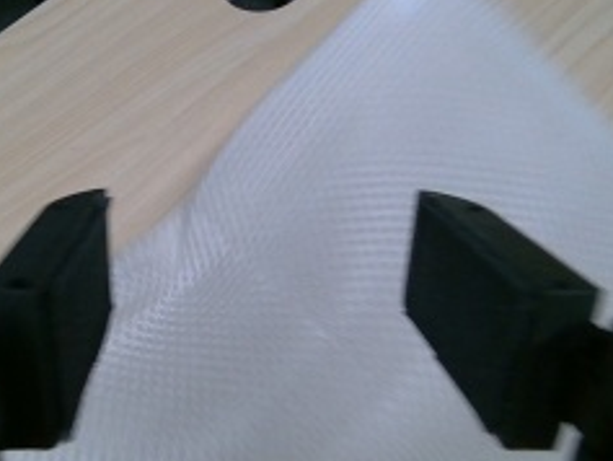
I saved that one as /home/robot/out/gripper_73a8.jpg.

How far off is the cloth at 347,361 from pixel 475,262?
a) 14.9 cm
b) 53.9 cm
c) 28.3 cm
a
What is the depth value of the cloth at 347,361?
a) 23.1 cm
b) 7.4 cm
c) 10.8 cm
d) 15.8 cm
a
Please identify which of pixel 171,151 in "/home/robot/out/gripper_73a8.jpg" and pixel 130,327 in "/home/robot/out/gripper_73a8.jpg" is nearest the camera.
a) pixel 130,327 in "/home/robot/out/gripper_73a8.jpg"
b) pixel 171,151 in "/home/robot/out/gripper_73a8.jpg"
a
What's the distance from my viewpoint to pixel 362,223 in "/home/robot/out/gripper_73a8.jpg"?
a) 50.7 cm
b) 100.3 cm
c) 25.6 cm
c
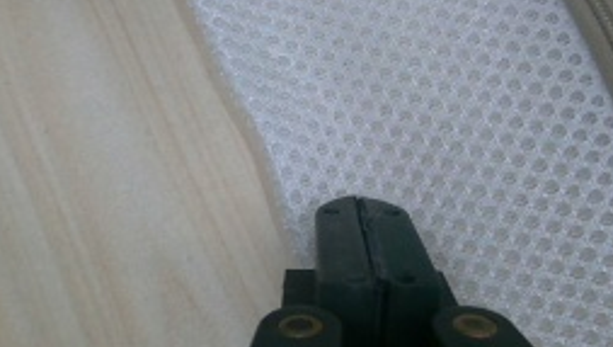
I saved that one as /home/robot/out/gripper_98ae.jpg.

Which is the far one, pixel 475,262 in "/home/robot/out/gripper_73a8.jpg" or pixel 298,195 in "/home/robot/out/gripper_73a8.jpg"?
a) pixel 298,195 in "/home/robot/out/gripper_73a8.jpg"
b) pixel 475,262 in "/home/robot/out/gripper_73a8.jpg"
a
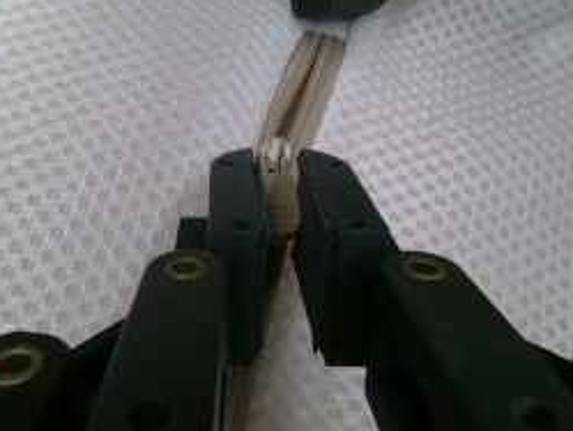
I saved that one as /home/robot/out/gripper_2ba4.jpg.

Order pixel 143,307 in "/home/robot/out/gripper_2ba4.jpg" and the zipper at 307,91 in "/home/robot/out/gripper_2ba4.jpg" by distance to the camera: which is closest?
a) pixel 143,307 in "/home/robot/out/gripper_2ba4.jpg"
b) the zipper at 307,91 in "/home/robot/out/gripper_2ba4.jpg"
a
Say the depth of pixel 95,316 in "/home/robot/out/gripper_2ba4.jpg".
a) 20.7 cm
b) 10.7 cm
b
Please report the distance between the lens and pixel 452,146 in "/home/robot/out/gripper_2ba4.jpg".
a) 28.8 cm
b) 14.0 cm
b
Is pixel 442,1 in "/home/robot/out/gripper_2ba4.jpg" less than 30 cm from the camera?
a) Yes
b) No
a
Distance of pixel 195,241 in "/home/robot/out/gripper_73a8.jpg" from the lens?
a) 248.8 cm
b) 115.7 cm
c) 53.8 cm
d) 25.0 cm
d
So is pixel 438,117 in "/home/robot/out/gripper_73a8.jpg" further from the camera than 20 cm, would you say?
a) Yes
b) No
a
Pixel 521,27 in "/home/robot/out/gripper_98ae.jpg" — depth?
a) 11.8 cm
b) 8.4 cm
a
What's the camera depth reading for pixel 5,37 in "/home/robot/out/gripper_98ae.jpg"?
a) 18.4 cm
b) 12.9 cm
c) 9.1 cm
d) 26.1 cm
b
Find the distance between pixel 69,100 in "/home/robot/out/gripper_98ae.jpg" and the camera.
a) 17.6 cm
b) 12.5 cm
b
